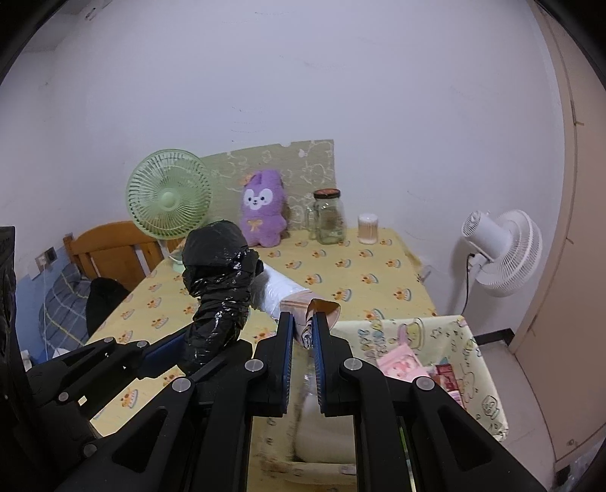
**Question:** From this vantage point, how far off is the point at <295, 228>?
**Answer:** 750 millimetres

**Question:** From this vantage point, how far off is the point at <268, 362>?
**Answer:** 83 millimetres

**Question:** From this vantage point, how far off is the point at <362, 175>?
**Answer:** 647 millimetres

